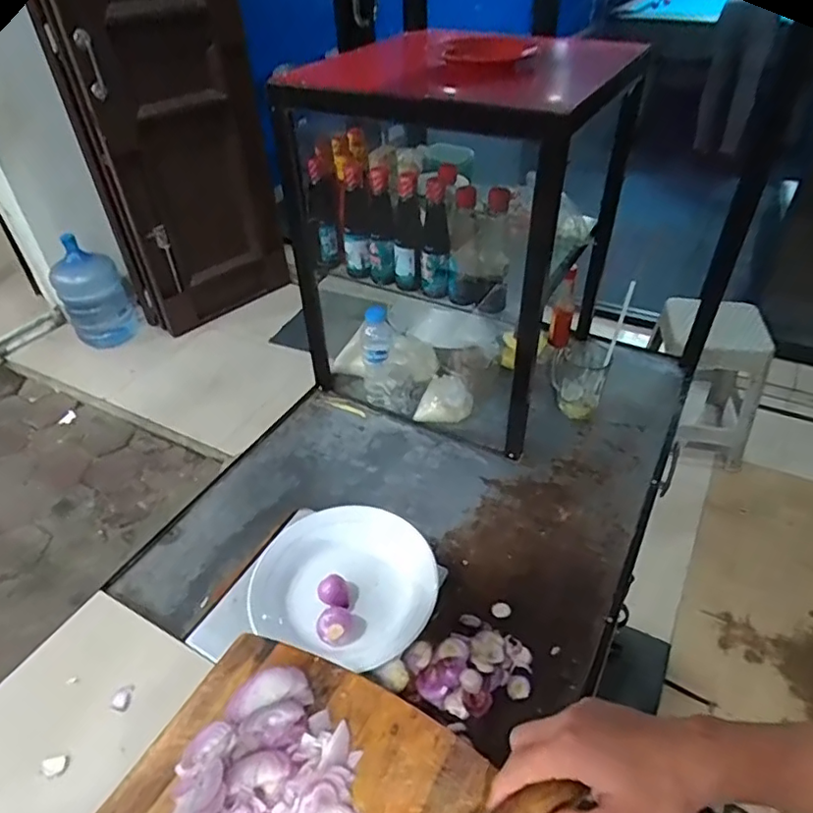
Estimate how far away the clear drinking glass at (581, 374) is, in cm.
96.6
